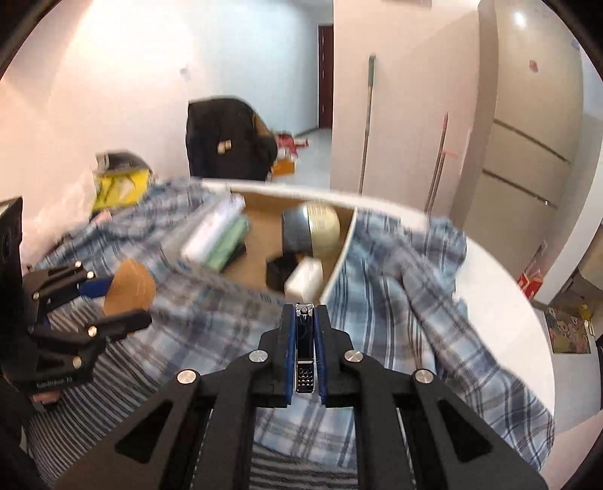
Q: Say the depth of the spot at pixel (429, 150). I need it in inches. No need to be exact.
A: 48 inches, roughly.
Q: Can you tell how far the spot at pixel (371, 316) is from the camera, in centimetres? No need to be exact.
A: Depth: 25 centimetres.
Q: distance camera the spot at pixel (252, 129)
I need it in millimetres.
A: That's 1326 millimetres.
